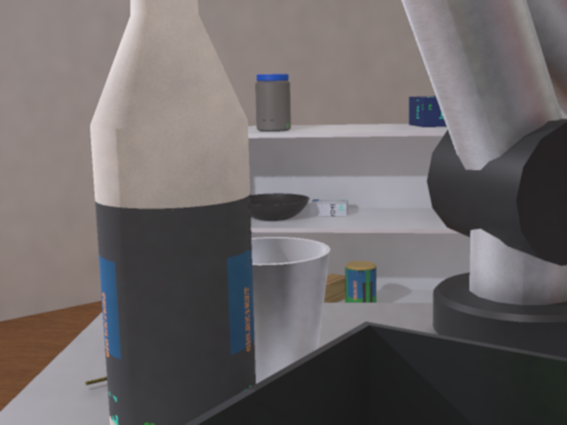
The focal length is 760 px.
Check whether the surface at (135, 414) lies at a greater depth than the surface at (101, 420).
no
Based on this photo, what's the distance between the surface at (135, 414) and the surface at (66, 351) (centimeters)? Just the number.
24.9
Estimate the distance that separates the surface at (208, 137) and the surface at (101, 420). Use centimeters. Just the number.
22.2
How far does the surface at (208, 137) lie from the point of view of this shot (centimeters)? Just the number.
34.3
